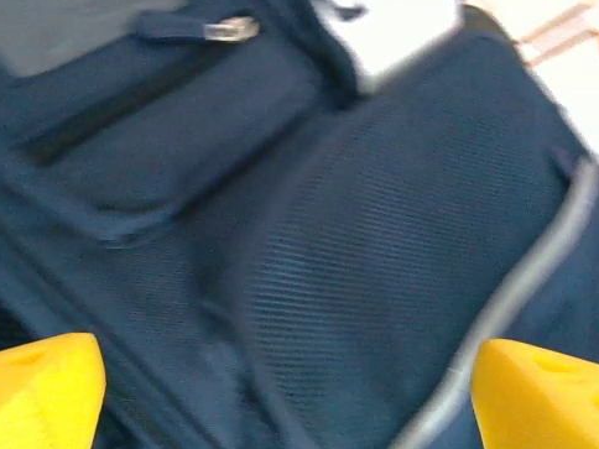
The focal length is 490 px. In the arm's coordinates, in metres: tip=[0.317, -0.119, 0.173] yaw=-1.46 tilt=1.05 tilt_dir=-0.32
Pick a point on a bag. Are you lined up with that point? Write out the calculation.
Bag: at (239, 149)
Where the gripper would land if lowered straight down: (143, 379)
Error right in the picture ≈ 0.017 m
Error up in the picture ≈ 0.080 m
Picture right, in the arm's axes = (cos(yaw), sin(yaw)) = (cos(-1.46), sin(-1.46)) = (0.111, -0.994)
Picture up, in the arm's axes = (-sin(yaw), cos(yaw)) = (0.994, 0.111)
Move = error right × picture right + error up × picture up = 0.017 × (0.111, -0.994) + 0.080 × (0.994, 0.111) = (0.081, -0.008) m
Goal = tip + move = (0.317, -0.119) + (0.081, -0.008) = (0.398, -0.127) m
Distance to move = √(0.081² + (-0.008)²) = 0.081 m
Lined up (within 0.02 m)? 0.081 ≥ 0.02, so no
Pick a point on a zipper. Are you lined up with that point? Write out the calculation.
Zipper: at (214, 40)
Where the gripper would land if lowered straight down: (143, 379)
Error right in the picture ≈ 0.005 m
Error up in the picture ≈ 0.126 m
Picture right, in the arm's axes = (cos(yaw), sin(yaw)) = (cos(-1.46), sin(-1.46)) = (0.111, -0.994)
Picture up, in the arm's axes = (-sin(yaw), cos(yaw)) = (0.994, 0.111)
Move = error right × picture right + error up × picture up = 0.005 × (0.111, -0.994) + 0.126 × (0.994, 0.111) = (0.126, 0.009) m
Goal = tip + move = (0.317, -0.119) + (0.126, 0.009) = (0.443, -0.110) m
Distance to move = √(0.126² + 0.009²) = 0.126 m
Lined up (within 0.02 m)? 0.126 ≥ 0.02, so no
